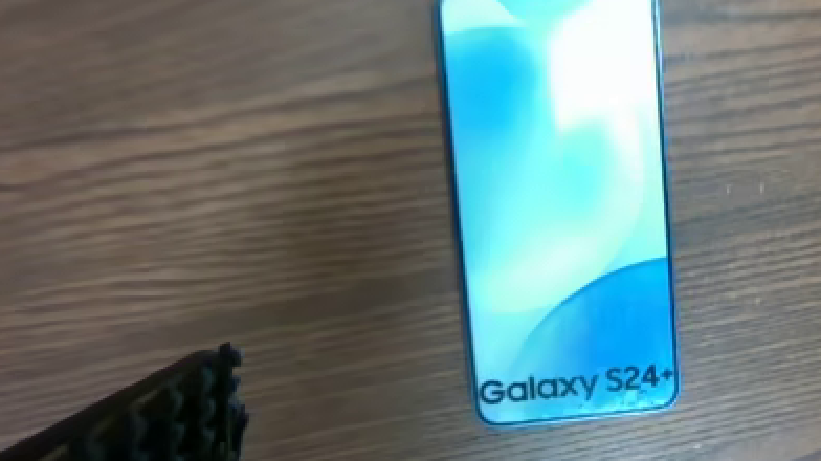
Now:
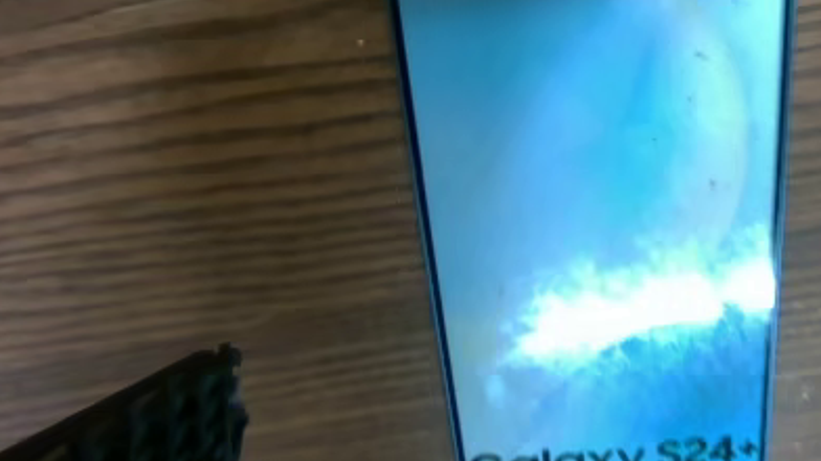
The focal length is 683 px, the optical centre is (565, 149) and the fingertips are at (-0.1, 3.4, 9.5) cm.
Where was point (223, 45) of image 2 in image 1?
[345, 107]
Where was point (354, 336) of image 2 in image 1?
[406, 296]
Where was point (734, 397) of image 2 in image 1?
[653, 336]
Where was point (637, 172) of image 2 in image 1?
[581, 179]
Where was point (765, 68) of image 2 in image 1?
[651, 122]
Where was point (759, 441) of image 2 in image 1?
[673, 369]
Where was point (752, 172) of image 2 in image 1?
[649, 183]
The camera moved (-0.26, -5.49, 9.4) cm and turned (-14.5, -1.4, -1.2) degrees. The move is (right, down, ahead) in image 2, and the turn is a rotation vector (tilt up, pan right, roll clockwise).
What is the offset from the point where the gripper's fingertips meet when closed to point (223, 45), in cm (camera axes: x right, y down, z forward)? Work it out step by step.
Match in image 1: (345, 107)
Lens distortion: small
Without the rotation = (345, 107) rotated by (14.5, 1.4, 1.2) degrees = (356, -77)
Disparity in x = 356 − 223 = 133 px
Pixels from centre = 356 − 565 = -209 px
Depth = (focal length × move right − pixels from centre × move ahead) ÷ disparity = (683 × (-0.26) − (-209) × 9.4) ÷ 133 = (-177.58 − (-1964.6)) ÷ 133 = 1787.02 ÷ 133 = 13.4 cm
Right of the camera = (x − centre x) × depth ÷ focal length = (223 − 565) × 13.4 ÷ 683 = -6.7 cm
Down from the camera = (y − centre y) × depth ÷ focal length = (45 − 149) × 13.4 ÷ 683 = -2.0 cm
Offset = (right, down, depth) − fingertips = (-6.7, -2.0, 13.4) − (-0.1, 3.4, 9.5) = (-6.6, -5.4, 3.9) cm
Between the fingers? no
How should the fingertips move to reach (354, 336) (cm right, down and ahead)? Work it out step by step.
Match in image 1: (406, 296)
Lens distortion: small
Without the rotation = (406, 296) rotated by (14.5, 1.4, 1.2) degrees = (426, 118)
Disparity in y = 118 − 336 = -218 px
Pixels from centre = 118 − 149 = -31 px
Depth = (focal length × move down − pixels from centre × move ahead) ÷ disparity = (683 × (-5.49) − (-31) × 9.4) ÷ (-218) = (-3749.67 − (-291.4)) ÷ (-218) = -3458.27 ÷ (-218) = 15.9 cm
Right of the camera = (x − centre x) × depth ÷ focal length = (354 − 565) × 15.9 ÷ 683 = -4.9 cm
Down from the camera = (y − centre y) × depth ÷ focal length = (336 − 149) × 15.9 ÷ 683 = 4.4 cm
Offset = (right, down, depth) − fingertips = (-4.9, 4.4, 15.9) − (-0.1, 3.4, 9.5) = (-4.8, 1.0, 6.4) cm
Between the fingers? no
